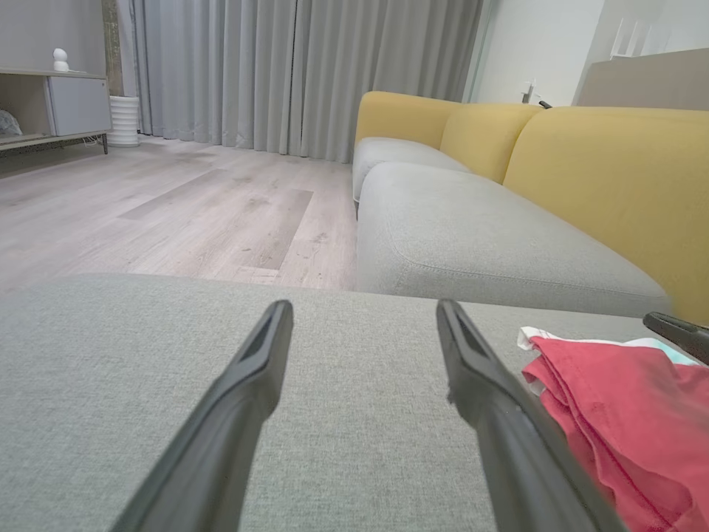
Q: Can you tell how far the yellow-backed sofa near 665,193 is from the camera (m)? A rough figure will do. Just the number.
A: 0.75
Q: What distance separates the garment near 657,414 from the camera (m)? A rough figure will do. Just the number.
A: 0.18
Q: what is distance of the surface at 107,124 to the camera
I need it in m. A rough figure will do. Just the number.
A: 2.38
Q: Let me know the depth of the surface at 679,385. I need it in m. A rough figure will do. Just the number.
A: 0.21
Q: I'd like to know the distance between the garment near 657,414 and the yellow-backed sofa near 665,193. I need it in m. A rough figure will do. Just the number.
A: 0.79
Q: What's the camera-distance offset of the surface at 40,22 beyond the surface at 479,379 (m)? A rough figure will do. Just the number.
A: 2.08
Q: From the camera, how far is the surface at 96,420 (m)? A rough figure will do. Just the number.
A: 0.20
Q: Estimate the camera's range to the surface at 279,264. I need it in m. A rough figure will do. Just the number.
A: 1.28
